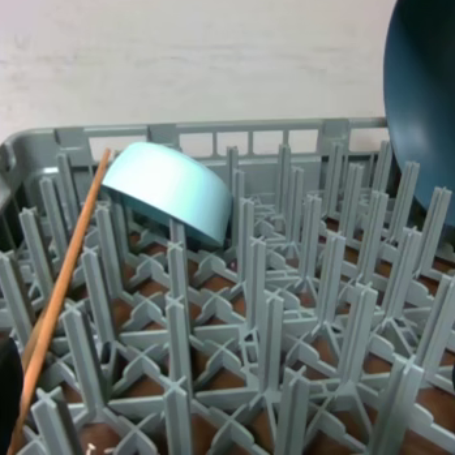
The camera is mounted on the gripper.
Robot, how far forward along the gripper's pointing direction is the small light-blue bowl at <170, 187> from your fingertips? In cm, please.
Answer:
about 21.9 centimetres
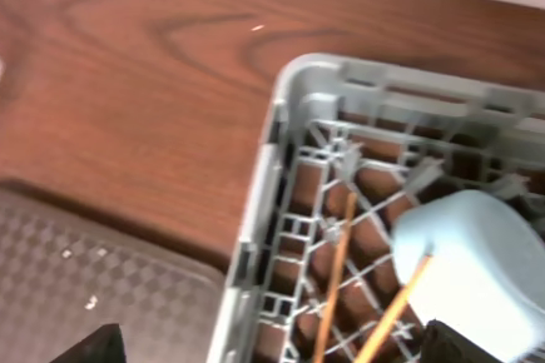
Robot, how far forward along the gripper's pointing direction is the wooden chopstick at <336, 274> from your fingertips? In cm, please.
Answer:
about 20.0 centimetres
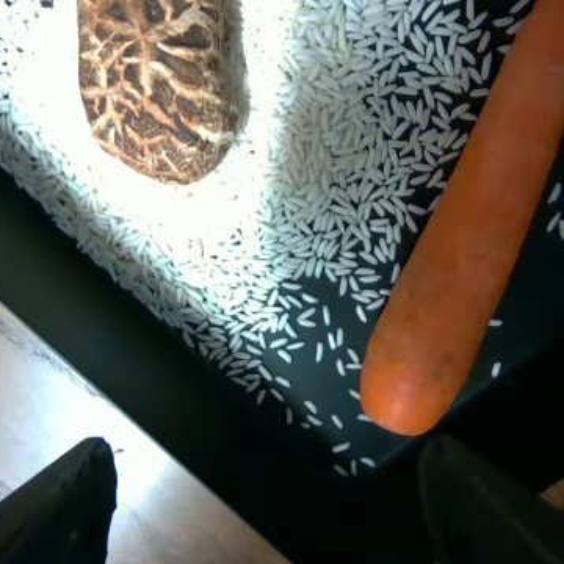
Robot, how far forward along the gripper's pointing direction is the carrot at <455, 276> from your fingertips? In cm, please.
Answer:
about 5.7 centimetres
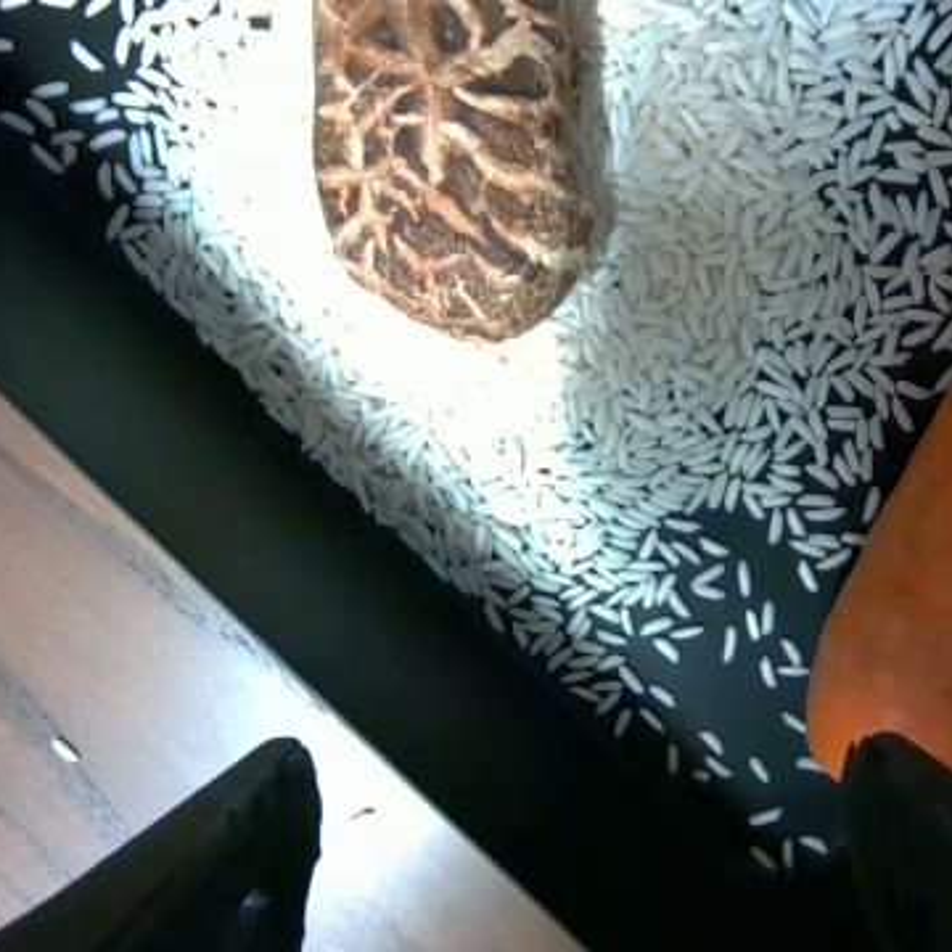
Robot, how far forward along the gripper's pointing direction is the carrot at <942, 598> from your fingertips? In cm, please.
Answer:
about 4.0 centimetres
